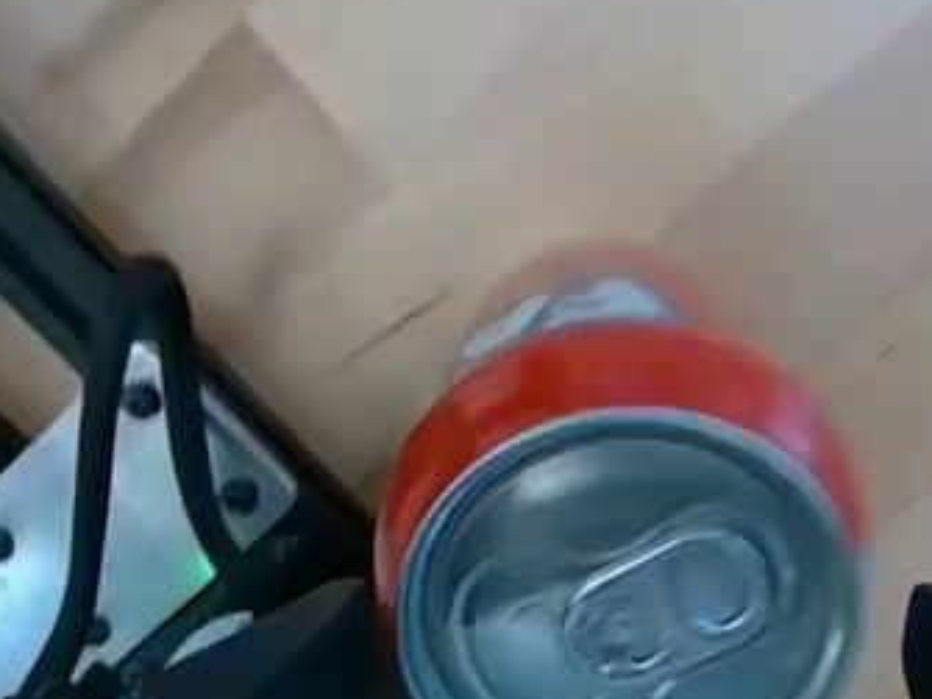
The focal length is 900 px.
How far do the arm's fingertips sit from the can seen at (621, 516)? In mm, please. My estimate: 18 mm.
